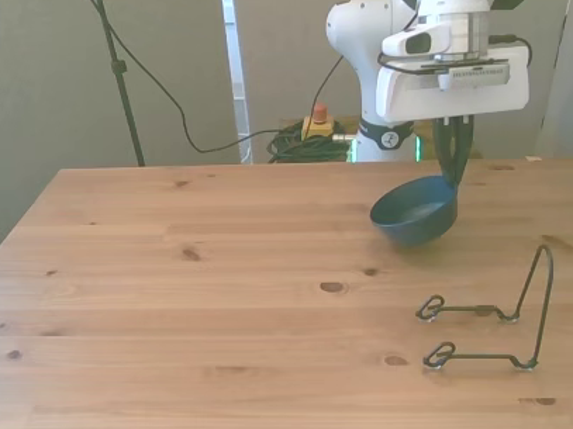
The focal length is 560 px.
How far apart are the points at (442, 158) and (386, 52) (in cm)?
15.9
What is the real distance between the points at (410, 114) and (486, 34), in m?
0.128
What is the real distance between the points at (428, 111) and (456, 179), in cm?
10.4
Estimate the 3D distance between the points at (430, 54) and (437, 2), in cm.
6.1
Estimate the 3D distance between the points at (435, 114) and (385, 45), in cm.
10.8
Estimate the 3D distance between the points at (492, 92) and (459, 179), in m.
0.119
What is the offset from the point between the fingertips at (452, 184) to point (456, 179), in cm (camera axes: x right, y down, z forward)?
0.2, -0.7, -1.3
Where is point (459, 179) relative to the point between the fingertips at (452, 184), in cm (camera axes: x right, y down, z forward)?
0.6, -0.7, -1.3
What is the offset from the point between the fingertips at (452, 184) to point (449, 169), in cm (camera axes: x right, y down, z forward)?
-0.9, -2.0, -1.9
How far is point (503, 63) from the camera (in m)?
0.698
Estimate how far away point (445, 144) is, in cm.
72.3
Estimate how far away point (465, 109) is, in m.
0.706
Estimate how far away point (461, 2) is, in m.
0.645
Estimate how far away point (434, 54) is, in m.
0.664
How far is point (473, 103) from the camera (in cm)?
70.6
